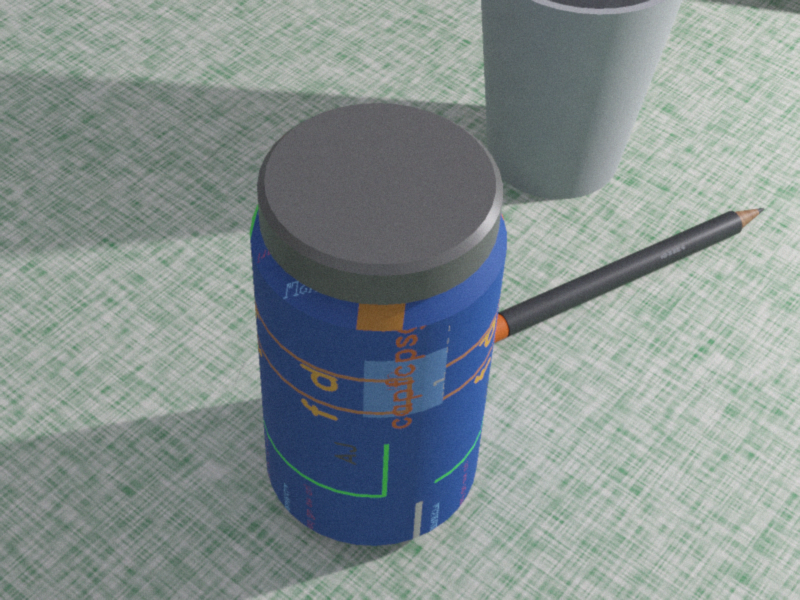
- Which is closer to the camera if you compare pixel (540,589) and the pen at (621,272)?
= pixel (540,589)
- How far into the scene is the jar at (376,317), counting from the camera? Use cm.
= 33.9
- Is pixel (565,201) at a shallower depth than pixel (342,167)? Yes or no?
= No
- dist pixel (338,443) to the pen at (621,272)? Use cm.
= 16.2
